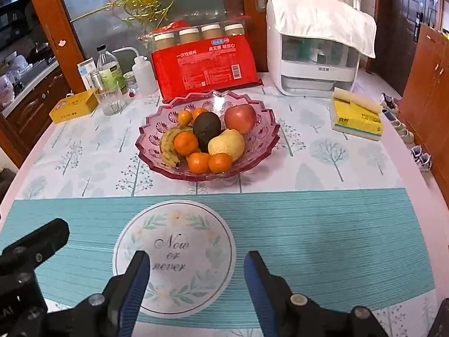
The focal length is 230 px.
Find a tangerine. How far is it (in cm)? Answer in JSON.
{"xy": [184, 142], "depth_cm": 40.2}
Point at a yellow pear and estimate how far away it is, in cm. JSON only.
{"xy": [229, 142], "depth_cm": 39.4}
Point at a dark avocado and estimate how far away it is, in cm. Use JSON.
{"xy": [207, 124], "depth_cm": 43.3}
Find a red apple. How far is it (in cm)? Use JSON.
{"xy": [240, 117], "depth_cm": 41.5}
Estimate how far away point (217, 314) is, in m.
0.290
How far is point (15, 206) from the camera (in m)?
0.487
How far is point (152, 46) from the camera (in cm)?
51.9
